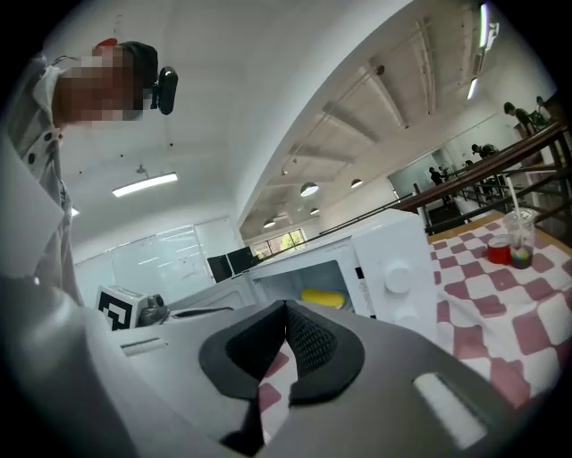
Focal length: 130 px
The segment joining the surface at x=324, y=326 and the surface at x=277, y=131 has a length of one hundred seventy-three centimetres.
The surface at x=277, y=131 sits one hundred thirty-two centimetres from the camera.
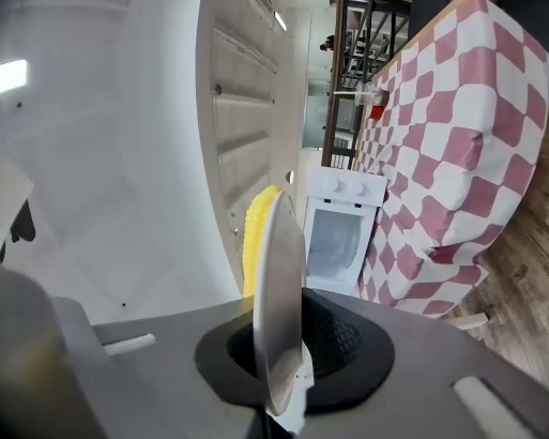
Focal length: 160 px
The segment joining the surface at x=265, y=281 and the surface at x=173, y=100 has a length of one hundred ninety centimetres.
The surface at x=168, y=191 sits one hundred eighty-nine centimetres from the camera.
